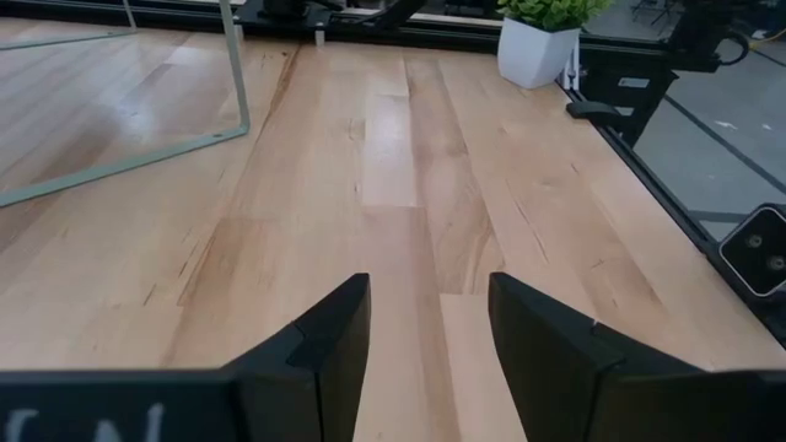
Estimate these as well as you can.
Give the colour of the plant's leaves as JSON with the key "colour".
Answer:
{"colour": "green"}
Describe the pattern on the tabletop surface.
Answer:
Wood grain in joined planks
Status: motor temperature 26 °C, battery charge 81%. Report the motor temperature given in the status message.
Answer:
The motor temperature is 26 °C.
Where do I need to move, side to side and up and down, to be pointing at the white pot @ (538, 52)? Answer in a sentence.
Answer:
Pointing the fingers straight at the white pot @ (538, 52) calls for a shift of 0.148 meters to the right and 0.086 meters up.
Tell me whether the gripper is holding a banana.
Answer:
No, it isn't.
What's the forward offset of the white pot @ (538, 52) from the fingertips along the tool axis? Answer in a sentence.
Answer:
Along where the gripper points, the separation between its tips and the white pot @ (538, 52) is 0.386 meters.
